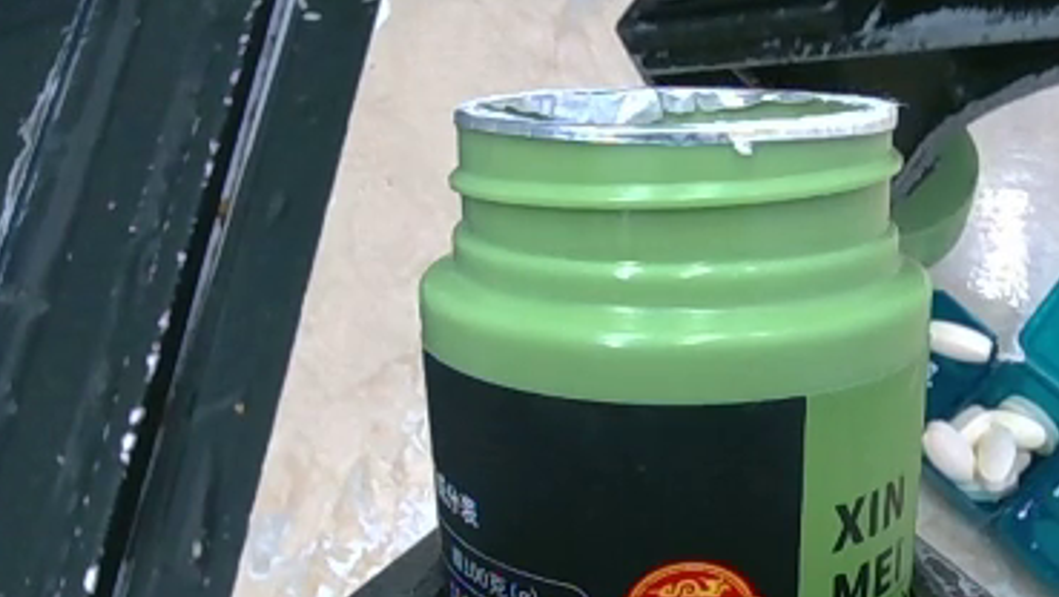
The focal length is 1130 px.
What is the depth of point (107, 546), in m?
0.328
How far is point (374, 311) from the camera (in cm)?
34.5
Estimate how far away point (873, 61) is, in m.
0.204
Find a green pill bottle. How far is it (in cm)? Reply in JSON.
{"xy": [678, 305], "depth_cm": 9.0}
